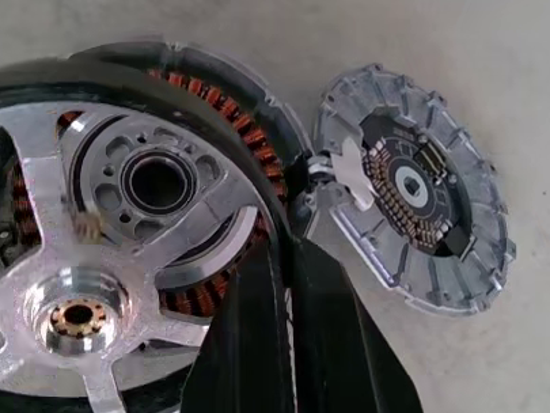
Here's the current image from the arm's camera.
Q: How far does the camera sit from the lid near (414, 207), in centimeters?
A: Roughly 18.7 cm.
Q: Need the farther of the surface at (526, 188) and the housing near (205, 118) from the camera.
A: The surface at (526, 188) is further away.
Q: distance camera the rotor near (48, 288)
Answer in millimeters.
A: Roughly 85 mm from the viewpoint.
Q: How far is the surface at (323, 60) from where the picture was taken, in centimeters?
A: 21.8 cm.
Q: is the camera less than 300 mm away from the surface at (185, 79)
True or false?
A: true
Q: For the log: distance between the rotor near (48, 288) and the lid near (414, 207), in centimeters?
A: Looks like 13.3 cm.
